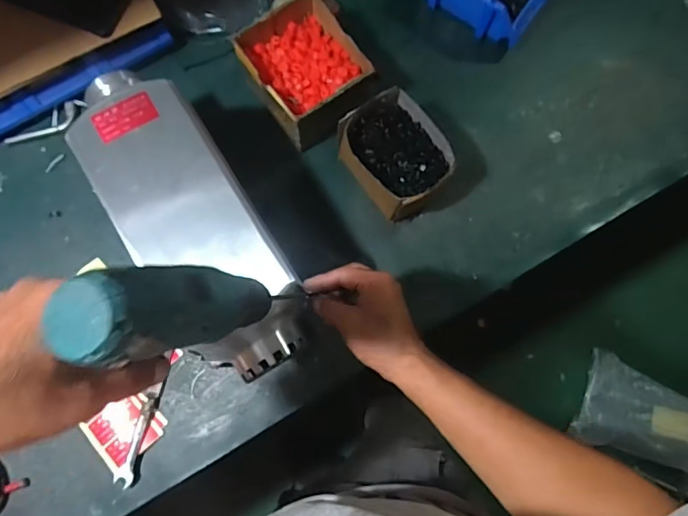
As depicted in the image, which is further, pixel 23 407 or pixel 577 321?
pixel 577 321

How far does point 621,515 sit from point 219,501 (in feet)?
3.901

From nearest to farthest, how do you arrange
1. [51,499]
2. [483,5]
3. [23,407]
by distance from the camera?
[23,407] → [51,499] → [483,5]

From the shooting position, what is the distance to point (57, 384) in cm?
25.5

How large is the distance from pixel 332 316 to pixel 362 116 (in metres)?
0.315

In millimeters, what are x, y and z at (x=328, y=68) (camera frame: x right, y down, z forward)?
(-22, -268, 695)

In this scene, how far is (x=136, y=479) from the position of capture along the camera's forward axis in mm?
650

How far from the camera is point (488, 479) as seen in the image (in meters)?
0.410

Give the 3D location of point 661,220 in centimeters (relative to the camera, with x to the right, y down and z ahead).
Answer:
(92.4, -10.9, 143.4)

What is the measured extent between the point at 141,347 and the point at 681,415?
153.7cm

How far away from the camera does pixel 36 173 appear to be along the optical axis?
732 mm

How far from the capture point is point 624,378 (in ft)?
4.496

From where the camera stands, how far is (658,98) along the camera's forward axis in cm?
76.5

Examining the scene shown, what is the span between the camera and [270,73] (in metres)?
0.682

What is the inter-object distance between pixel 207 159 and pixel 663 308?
1.430m

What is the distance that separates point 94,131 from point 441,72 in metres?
0.505

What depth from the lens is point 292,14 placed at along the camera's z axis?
700 millimetres

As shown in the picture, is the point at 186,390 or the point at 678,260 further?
the point at 678,260

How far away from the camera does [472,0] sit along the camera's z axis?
0.740 meters

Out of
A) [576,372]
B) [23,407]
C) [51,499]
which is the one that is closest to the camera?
[23,407]

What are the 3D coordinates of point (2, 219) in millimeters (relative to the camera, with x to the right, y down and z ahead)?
(-499, -57, 720)

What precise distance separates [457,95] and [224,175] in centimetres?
41.3

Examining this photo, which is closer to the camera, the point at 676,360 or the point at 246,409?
the point at 246,409
